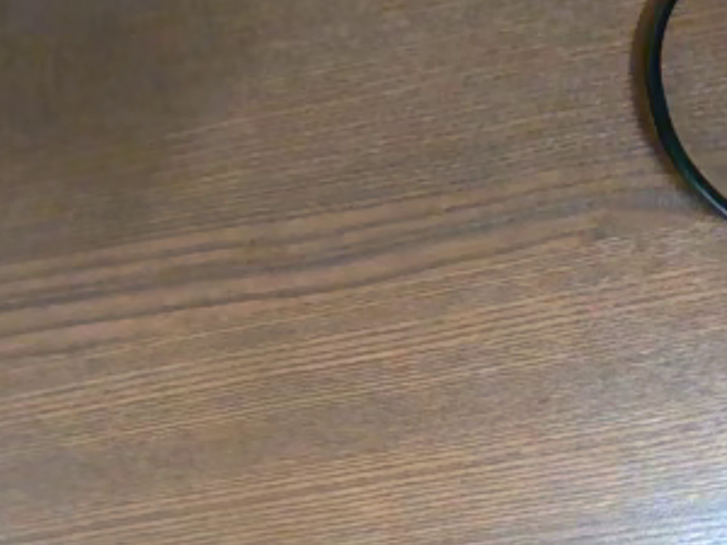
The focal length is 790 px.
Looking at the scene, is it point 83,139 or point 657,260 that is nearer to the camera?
point 657,260

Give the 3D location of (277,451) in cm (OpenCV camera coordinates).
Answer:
(-3.2, 6.7, 29.0)

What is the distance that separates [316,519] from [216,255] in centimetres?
10.5

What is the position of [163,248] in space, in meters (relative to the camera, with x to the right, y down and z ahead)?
(-0.075, -0.009, 0.299)

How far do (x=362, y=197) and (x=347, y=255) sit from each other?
22mm

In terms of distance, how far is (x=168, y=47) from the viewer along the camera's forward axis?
30.6cm

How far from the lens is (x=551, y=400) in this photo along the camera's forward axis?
0.282 m

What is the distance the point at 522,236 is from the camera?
28.8 cm

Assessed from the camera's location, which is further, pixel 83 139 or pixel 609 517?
pixel 83 139

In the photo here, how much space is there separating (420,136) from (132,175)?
110 millimetres

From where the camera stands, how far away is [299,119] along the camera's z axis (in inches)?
11.77

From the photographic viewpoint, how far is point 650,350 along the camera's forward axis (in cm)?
28.1

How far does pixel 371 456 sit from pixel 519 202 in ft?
0.354

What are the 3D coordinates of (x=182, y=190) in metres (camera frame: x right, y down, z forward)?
(-0.068, -0.031, 0.301)

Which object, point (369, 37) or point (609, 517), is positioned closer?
point (609, 517)

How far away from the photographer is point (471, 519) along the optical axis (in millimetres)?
282

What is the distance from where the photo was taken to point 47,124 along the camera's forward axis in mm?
308

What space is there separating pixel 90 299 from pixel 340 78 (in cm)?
12.6

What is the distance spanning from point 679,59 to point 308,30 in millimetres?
137

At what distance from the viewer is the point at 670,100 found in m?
0.288

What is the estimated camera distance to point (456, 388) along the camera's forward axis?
0.937ft
